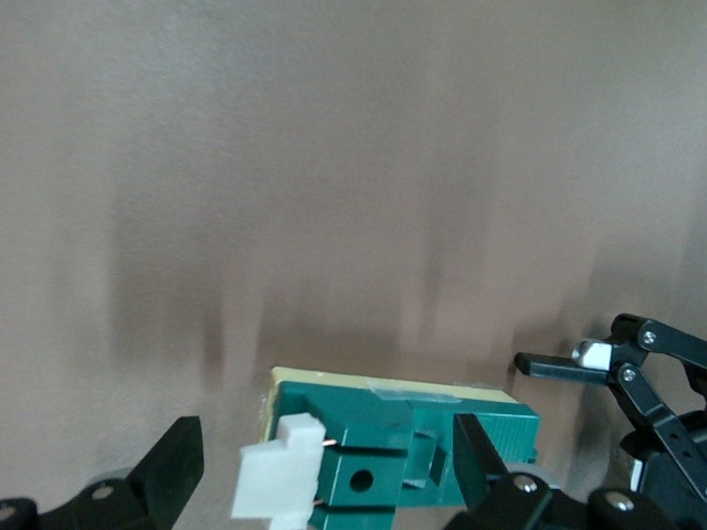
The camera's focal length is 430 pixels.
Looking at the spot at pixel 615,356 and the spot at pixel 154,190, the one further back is the spot at pixel 615,356.
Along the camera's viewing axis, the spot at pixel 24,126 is 15 centimeters out.
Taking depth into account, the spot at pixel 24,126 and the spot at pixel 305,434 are 14 centimeters apart.
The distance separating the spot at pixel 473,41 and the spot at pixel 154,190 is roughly 15 centimeters.
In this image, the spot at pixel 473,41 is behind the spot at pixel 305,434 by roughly 5 centimeters.
